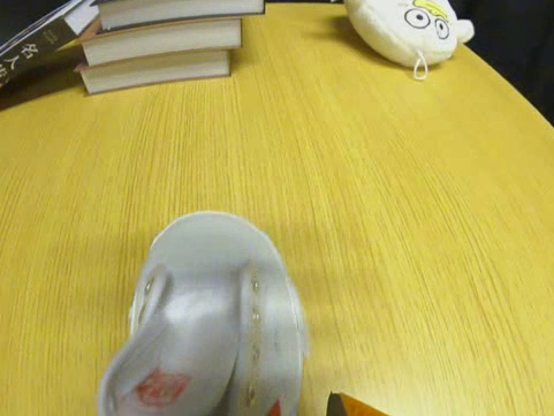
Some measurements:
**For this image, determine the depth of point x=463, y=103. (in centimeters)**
37.9 cm.

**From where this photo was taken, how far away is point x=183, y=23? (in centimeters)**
32.7 cm.

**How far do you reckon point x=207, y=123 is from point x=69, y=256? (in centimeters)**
17.9 cm.

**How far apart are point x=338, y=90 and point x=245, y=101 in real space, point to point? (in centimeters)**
9.8 cm.

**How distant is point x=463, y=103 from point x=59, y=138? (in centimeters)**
43.2 cm.

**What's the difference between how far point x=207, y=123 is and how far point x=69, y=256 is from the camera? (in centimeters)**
9.5 cm.

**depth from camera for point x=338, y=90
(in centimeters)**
37.9 cm.

